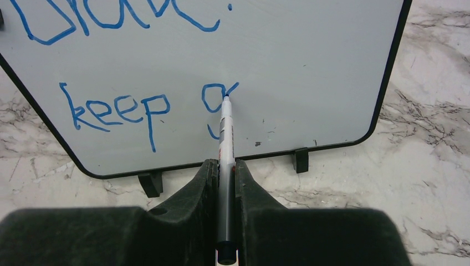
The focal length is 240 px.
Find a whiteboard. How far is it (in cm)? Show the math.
Location: (123, 67)
Edges: (19, 88), (384, 88)
Span in pixels = 384 − 19 = 365 px
Actual span ≈ 29.8 cm
Depth = focal length × actual span ÷ span in pixels = 240 × 29.8 ÷ 365 = 19.6 cm
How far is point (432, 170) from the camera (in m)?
0.262
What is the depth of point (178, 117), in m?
0.214
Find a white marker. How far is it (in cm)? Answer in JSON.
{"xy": [225, 246], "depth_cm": 9.6}
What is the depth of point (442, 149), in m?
0.268
